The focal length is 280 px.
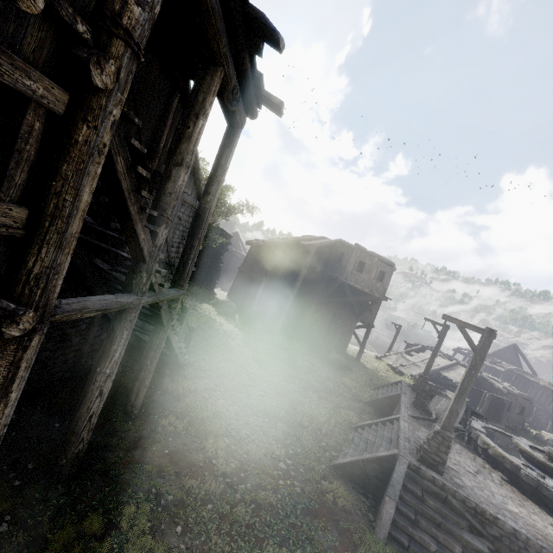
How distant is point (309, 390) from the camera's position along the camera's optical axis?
48.8 feet

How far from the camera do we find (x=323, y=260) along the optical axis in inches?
1256

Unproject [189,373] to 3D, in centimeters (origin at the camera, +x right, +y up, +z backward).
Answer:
(-358, -400, -1139)

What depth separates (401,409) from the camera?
42.0 ft

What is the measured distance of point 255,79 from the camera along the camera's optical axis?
632 cm

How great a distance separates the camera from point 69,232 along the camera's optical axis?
319 centimetres

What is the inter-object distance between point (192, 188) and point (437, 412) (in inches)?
621

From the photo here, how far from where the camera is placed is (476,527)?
7.49 meters

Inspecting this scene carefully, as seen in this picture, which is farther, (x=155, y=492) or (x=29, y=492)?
(x=155, y=492)

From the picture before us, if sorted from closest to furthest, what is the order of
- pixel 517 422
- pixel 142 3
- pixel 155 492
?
1. pixel 142 3
2. pixel 155 492
3. pixel 517 422

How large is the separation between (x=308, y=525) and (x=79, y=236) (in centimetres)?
854

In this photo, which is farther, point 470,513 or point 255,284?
point 255,284

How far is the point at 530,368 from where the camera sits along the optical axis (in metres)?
38.6

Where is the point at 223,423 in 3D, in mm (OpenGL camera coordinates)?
(-1752, -4858, -9117)

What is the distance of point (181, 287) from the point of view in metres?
7.77

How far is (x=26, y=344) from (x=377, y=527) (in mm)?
9044

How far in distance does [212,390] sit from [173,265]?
522 cm

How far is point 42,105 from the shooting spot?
103 inches

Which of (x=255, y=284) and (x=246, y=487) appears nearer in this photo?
(x=246, y=487)

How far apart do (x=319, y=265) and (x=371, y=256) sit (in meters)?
4.29

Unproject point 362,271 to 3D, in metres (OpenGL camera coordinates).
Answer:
(7.04, 0.39, -22.64)

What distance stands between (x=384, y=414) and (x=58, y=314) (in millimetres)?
17122

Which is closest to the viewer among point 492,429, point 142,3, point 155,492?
point 142,3
